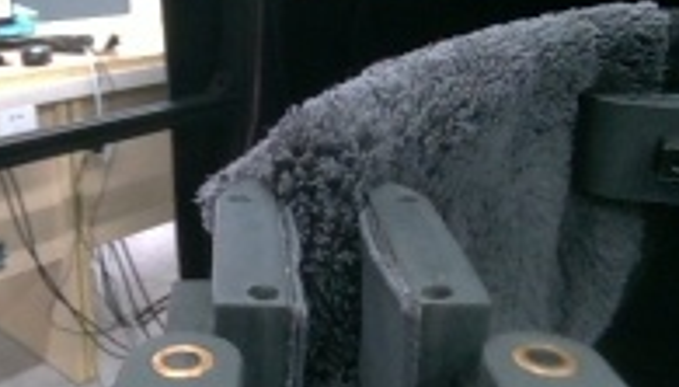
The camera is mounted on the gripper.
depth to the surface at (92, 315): 1.63 m
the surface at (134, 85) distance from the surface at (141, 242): 0.54 m
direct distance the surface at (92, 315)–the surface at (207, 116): 0.59 m
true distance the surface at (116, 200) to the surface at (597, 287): 1.50 m
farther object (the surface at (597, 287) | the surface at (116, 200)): The surface at (116, 200)
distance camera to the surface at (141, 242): 1.95 m
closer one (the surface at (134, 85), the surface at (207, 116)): The surface at (207, 116)
